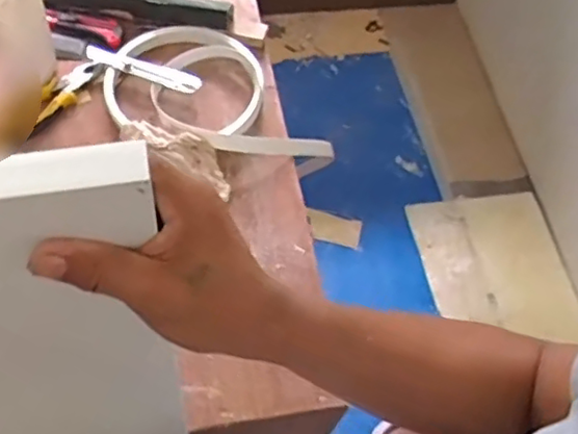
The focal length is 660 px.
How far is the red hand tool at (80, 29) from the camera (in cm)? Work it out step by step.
Opposite edges: (46, 14), (122, 36)
Real span parallel to the image plane ≈ 12.4 cm
Span in the image = √((122 - 46)² + (36 - 14)²) = 79 px
Distance from the camera = focal length × real span / span in the image = 660 × 12.4 / 79 = 103.6 cm
